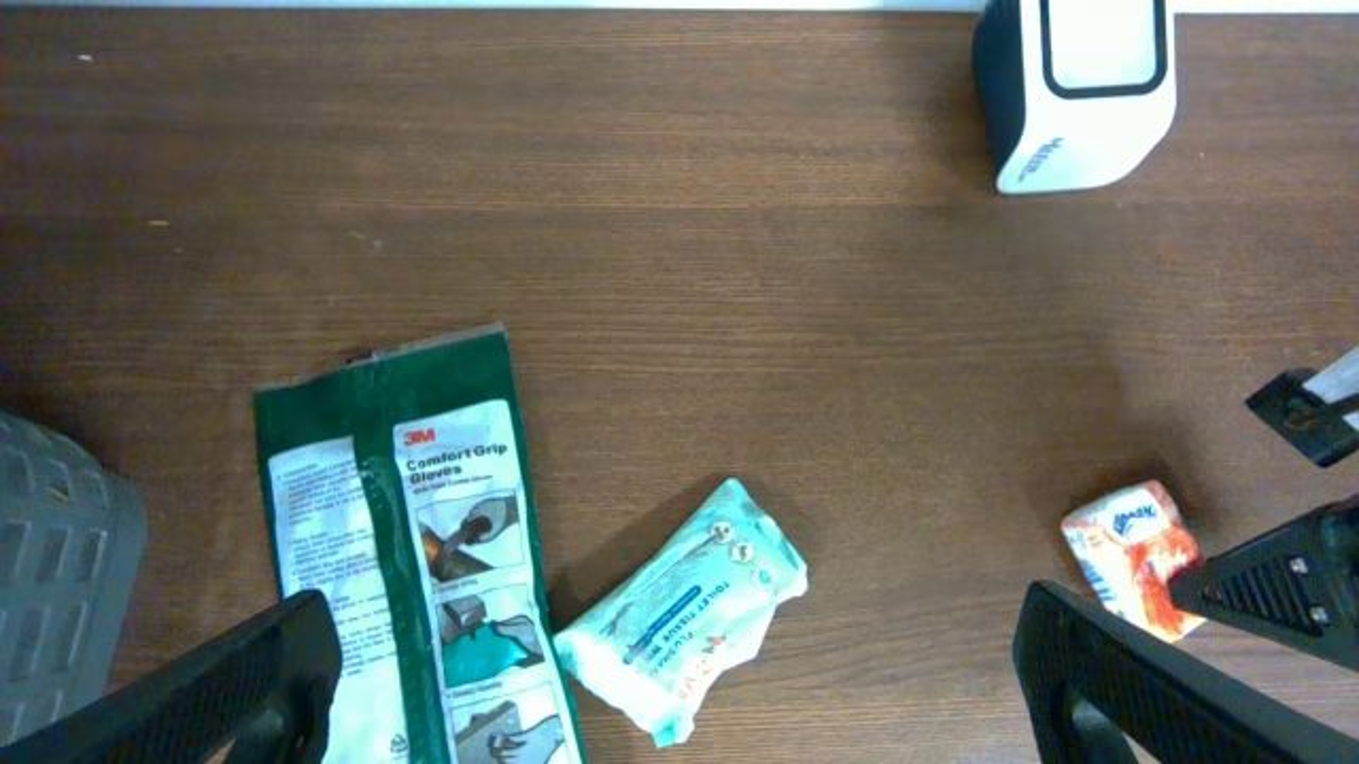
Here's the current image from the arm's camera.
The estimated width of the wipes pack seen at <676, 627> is 0.062 metres.
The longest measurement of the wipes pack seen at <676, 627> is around 0.115 metres.
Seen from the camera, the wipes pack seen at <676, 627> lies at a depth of 0.319 metres.
